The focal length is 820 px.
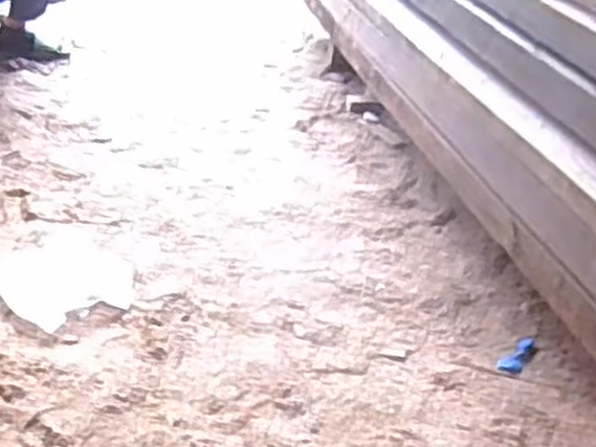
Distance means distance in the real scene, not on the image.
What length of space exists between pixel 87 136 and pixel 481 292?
101.7 centimetres

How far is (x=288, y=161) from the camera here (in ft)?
6.81

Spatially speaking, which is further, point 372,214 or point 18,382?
point 372,214

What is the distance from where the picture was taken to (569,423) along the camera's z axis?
1.30m

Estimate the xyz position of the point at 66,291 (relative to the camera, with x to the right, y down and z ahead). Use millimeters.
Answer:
(-427, 125, 1476)

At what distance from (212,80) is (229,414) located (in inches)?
54.88

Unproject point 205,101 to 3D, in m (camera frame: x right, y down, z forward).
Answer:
(-0.257, -0.340, 2.287)

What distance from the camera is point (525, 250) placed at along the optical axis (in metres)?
1.49

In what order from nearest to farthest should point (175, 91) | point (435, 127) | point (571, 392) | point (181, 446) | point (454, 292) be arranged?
point (181, 446)
point (571, 392)
point (454, 292)
point (435, 127)
point (175, 91)

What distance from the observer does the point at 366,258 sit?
171.0cm

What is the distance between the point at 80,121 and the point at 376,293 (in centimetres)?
92.7

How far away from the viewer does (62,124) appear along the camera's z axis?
6.665 feet

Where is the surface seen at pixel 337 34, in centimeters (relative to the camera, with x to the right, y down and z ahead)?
(11.0, -54.2, 242.0)

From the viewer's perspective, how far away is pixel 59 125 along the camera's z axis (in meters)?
2.04

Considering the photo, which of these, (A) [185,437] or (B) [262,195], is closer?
(A) [185,437]

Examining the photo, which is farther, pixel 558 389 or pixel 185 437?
pixel 558 389

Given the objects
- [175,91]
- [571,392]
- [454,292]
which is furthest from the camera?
[175,91]

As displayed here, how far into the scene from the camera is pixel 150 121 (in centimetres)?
213.0

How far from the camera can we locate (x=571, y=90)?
1505mm

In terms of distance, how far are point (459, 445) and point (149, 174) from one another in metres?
0.98

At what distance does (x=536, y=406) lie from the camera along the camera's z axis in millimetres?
1337

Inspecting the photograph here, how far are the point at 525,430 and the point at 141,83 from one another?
1517mm

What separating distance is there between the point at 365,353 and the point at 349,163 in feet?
2.47
